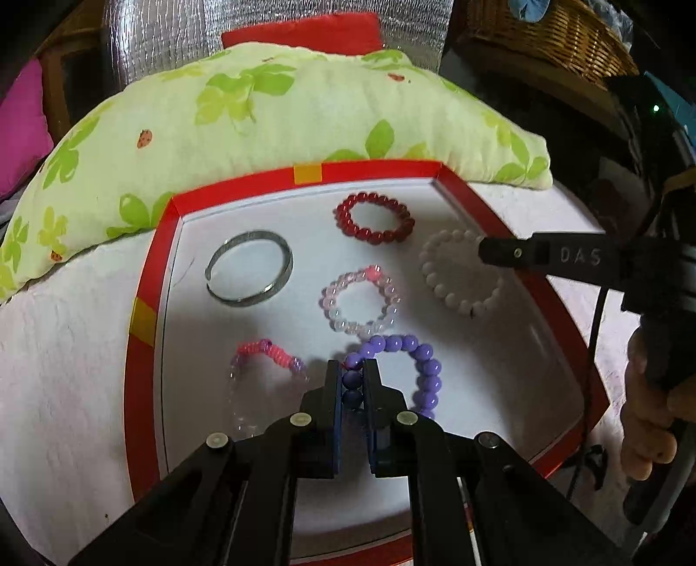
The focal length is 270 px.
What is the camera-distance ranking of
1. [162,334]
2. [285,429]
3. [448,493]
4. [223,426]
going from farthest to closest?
[162,334] > [223,426] > [285,429] > [448,493]

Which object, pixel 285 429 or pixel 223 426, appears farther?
pixel 223 426

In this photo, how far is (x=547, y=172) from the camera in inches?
11.39

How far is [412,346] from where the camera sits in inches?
5.61

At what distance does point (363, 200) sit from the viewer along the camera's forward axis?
8.63 inches

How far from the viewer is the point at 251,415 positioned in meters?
0.121

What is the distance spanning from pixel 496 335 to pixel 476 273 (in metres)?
0.052

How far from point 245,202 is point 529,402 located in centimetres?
26.6

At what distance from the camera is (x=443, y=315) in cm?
16.3

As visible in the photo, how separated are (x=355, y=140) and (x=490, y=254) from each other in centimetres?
15.5

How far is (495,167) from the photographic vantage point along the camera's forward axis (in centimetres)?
26.6

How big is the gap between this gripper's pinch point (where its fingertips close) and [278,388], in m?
0.037

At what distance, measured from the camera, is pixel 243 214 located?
0.206m

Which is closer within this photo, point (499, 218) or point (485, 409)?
point (485, 409)

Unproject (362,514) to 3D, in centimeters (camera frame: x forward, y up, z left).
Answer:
(9.6, -10.1, -0.7)

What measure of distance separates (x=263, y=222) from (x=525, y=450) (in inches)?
9.62

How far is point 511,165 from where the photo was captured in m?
0.264

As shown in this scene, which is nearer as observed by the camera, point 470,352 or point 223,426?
point 223,426

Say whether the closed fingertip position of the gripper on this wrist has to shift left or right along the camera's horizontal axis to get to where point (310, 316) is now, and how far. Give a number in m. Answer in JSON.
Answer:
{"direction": "left", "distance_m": 0.021}

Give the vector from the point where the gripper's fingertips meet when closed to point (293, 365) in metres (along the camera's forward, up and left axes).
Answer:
(0.006, 0.000, 0.028)

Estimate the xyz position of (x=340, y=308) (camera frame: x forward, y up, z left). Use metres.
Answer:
(0.159, -0.006, 0.004)

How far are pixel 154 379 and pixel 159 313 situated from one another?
0.149 ft

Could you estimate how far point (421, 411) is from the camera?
0.407ft

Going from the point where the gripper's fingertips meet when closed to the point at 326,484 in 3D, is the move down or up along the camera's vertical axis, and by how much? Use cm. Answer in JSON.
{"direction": "down", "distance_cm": 5.2}

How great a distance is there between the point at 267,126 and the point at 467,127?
8.28 inches

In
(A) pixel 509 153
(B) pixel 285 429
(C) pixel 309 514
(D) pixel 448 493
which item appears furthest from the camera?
(A) pixel 509 153

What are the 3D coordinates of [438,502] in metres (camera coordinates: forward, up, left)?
(0.045, -0.046, -0.020)
